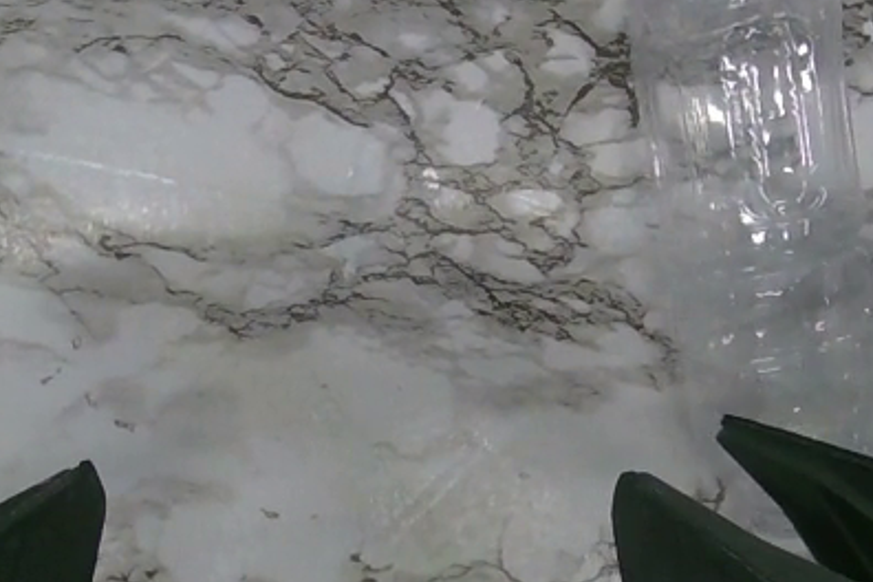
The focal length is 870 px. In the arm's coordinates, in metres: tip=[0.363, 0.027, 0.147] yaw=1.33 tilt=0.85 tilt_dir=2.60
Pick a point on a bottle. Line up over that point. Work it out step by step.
Bottle: pixel (777, 316)
Going straight down, the gripper lands at: (244, 411)
Error right in the picture ≈ 0.205 m
Error up in the picture ≈ 0.030 m
Picture right, in the arm's axes = (cos(yaw), sin(yaw)) = (cos(1.33), sin(1.33)) = (0.238, 0.971)
Picture up, in the arm's axes = (-sin(yaw), cos(yaw)) = (-0.971, 0.238)
Move = error right × picture right + error up × picture up = 0.205 × (0.238, 0.971) + 0.030 × (-0.971, 0.238) = (0.020, 0.206) m
Goal = tip + move = (0.363, 0.027) + (0.020, 0.206) = (0.383, 0.233) m
Length of the move = √(0.020² + 0.206²) = 0.207 m
Lined up to begin with (within 0.02 m)? 0.207 ≥ 0.02, so no
